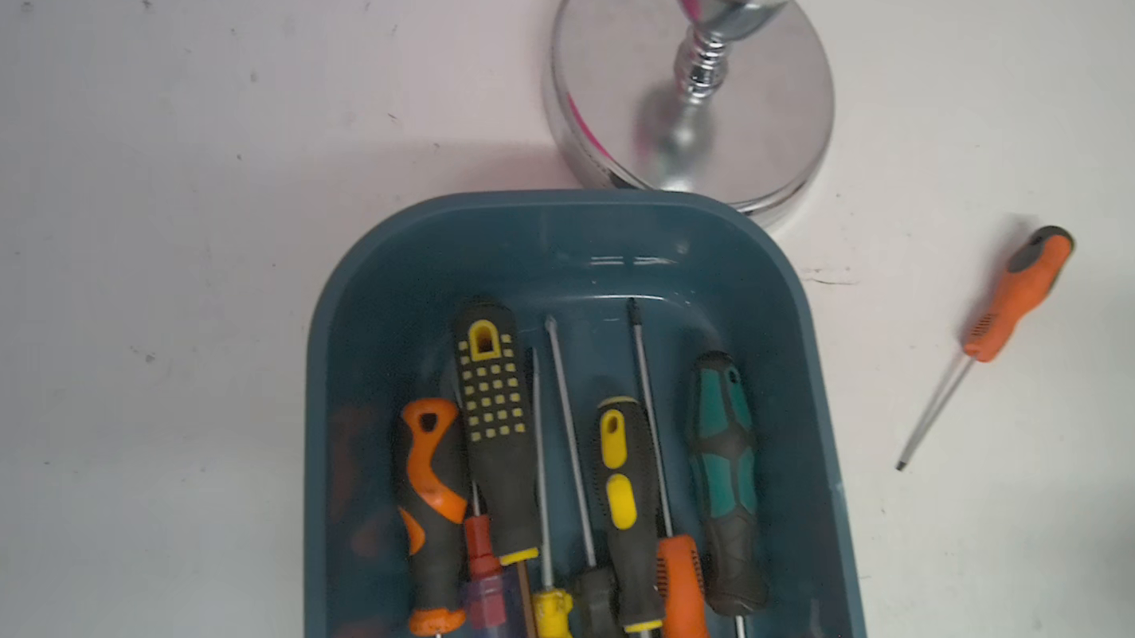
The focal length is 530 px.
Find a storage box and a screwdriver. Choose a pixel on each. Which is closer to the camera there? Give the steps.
Storage box: at (553, 225), depth ≈ 19.8 cm
Screwdriver: at (1014, 299), depth ≈ 28.4 cm
Depths: 19.8 < 28.4
Closer to the camera: storage box
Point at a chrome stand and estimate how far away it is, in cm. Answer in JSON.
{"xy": [604, 68], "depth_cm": 25.6}
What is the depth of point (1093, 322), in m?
0.309
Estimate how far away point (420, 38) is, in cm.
26.3
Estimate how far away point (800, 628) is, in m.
0.204
